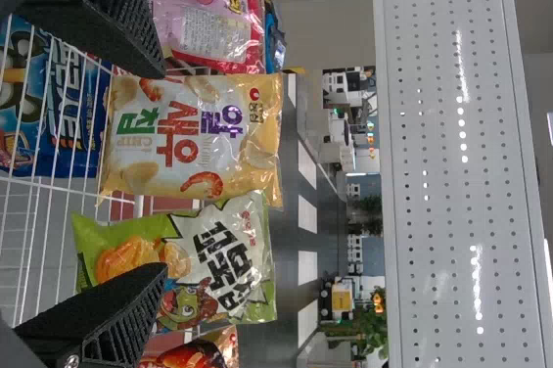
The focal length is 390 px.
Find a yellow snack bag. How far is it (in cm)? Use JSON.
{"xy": [191, 137], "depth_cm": 46.8}
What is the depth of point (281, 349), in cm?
481.2
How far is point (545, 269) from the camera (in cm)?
45.3
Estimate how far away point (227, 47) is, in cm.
53.2
